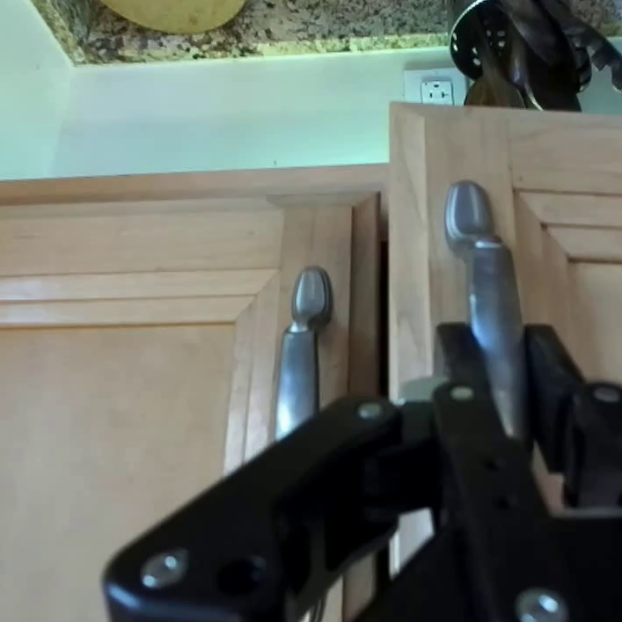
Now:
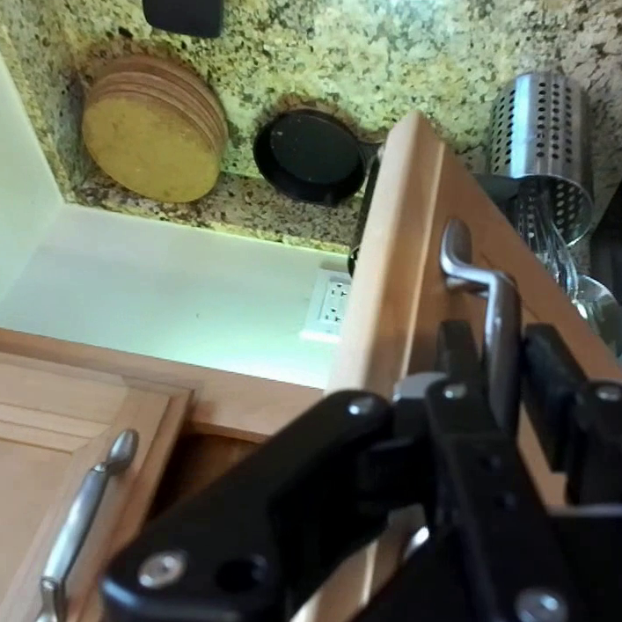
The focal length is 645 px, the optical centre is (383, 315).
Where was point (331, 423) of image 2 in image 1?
on the gripper
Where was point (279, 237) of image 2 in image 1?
[344, 43]
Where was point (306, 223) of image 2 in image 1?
[373, 17]
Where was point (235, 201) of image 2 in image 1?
[277, 13]
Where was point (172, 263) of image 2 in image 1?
[225, 107]
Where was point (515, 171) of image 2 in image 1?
out of view
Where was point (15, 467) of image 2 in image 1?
[158, 360]
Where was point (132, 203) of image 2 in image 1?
[154, 45]
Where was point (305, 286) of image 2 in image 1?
[395, 92]
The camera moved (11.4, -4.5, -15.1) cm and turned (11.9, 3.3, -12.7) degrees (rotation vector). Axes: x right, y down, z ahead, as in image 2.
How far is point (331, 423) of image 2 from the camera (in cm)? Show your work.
In image 1: it moves with the camera, so can't triangulate
Depth by eye ≈ 11.5 cm
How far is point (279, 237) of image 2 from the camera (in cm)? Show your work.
In image 1: (344, 43)
Lens distortion: small
Without the rotation = (344, 43) rotated by (-11.9, -3.3, 12.7) degrees = (353, 183)
Disparity in x = 353 − 279 = 74 px
Pixels from centre = 353 − 383 = -30 px
Depth = (focal length × move right − pixels from centre × move ahead) / disparity = (645 × 11.4 − (-30) × (-15.1)) / 74 = (7353 − 453) / 74 = 6900 / 74 = 93.2 cm
